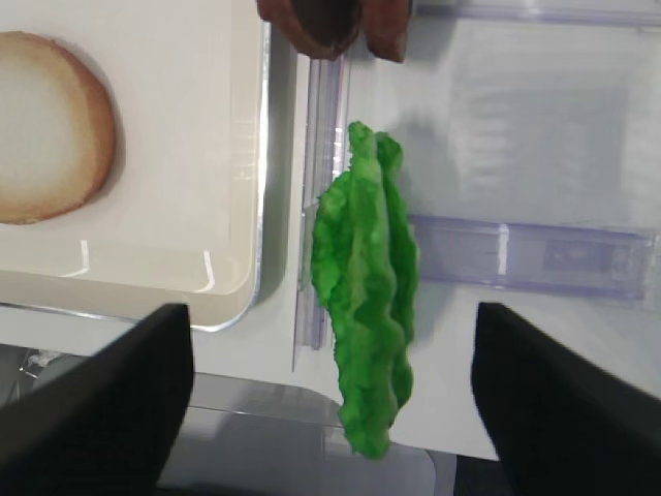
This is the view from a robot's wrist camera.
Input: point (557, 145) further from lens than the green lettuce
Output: Yes.
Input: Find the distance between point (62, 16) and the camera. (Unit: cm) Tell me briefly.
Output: That's 25.7 centimetres.
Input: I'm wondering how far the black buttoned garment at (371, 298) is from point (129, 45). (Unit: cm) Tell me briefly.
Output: I can't find the black buttoned garment in this picture.
